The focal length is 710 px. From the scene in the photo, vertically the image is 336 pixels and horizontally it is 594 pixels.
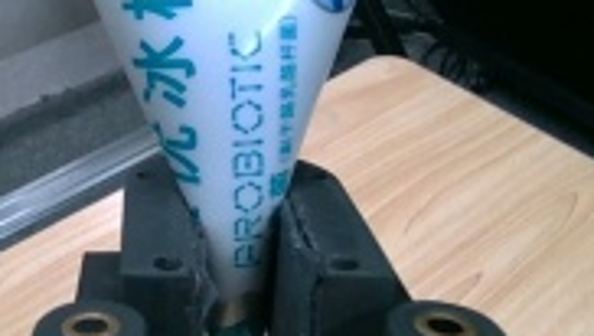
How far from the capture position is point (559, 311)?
403 millimetres

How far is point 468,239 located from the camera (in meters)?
0.44

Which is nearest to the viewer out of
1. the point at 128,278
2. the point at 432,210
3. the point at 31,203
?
the point at 128,278

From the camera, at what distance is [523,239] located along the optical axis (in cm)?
44.0

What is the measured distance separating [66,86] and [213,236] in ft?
5.01

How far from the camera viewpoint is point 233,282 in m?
0.10

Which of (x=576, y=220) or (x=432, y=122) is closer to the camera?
(x=576, y=220)

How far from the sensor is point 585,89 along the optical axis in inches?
54.44

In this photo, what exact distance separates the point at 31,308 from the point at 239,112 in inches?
12.78

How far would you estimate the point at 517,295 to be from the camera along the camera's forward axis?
1.338ft

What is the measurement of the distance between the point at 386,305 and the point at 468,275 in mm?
346

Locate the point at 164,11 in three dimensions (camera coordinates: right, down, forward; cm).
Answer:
(-1.4, -1.7, 7.6)

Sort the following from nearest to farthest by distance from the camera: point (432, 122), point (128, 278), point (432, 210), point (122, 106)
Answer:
1. point (128, 278)
2. point (432, 210)
3. point (432, 122)
4. point (122, 106)

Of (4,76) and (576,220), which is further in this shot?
(4,76)

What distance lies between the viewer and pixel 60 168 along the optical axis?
133.3 centimetres

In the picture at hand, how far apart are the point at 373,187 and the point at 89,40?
4.449ft

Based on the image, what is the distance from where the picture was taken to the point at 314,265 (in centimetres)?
8.1

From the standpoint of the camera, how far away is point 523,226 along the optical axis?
44.7 cm

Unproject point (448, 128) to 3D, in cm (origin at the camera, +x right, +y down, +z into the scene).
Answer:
(9.9, -2.6, 51.2)

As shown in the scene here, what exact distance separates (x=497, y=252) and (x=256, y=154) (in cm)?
36.6

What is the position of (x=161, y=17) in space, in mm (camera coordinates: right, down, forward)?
(-15, -16, 76)

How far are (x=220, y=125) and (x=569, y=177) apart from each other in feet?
1.43
